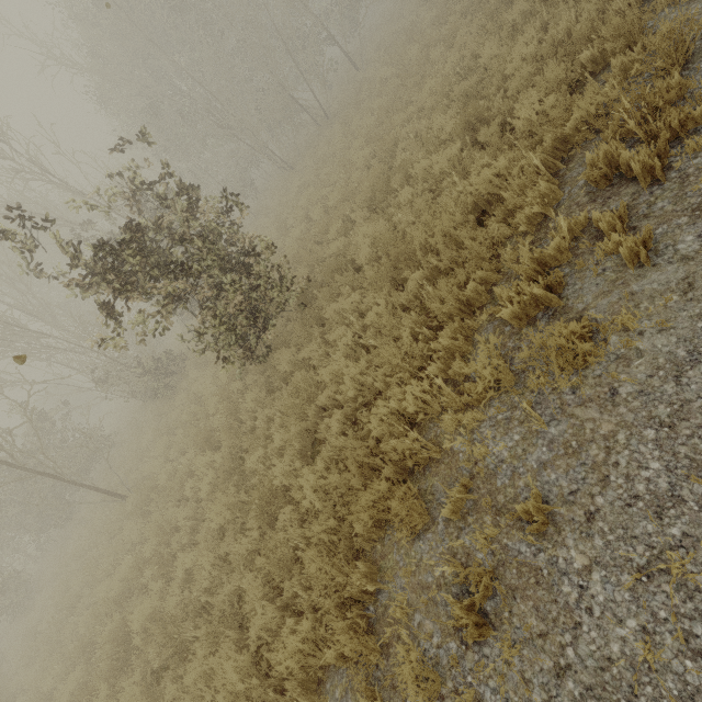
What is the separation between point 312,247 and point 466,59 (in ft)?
19.4

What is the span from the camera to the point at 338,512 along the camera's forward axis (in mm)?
4363

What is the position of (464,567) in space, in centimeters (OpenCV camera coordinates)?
(98, 187, 304)

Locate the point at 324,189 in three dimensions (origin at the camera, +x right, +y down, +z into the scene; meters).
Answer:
(-0.92, -5.55, 12.05)

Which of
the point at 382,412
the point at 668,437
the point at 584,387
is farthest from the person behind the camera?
the point at 382,412

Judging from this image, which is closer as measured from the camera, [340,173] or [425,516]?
[425,516]

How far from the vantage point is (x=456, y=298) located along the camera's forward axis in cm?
468

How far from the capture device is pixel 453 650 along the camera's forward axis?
2.79 meters

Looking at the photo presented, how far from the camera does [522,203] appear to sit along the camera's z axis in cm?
451

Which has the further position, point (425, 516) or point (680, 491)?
point (425, 516)

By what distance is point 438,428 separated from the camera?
408 centimetres

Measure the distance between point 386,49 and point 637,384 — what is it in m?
19.0

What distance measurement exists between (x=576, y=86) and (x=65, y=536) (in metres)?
23.6

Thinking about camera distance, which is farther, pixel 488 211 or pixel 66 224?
pixel 66 224

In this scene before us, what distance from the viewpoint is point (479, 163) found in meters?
5.84

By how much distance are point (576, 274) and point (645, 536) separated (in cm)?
244

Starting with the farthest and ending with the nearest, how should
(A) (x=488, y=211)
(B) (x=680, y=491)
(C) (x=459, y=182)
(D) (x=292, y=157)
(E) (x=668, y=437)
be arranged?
(D) (x=292, y=157) → (C) (x=459, y=182) → (A) (x=488, y=211) → (E) (x=668, y=437) → (B) (x=680, y=491)

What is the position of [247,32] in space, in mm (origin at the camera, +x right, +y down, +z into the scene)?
(-4536, -13943, 15359)

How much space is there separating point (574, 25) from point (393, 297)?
548 cm

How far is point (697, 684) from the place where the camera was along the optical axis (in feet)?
6.16

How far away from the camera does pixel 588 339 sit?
3.08 metres

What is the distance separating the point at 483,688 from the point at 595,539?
1.35 metres

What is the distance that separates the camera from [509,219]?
459 cm
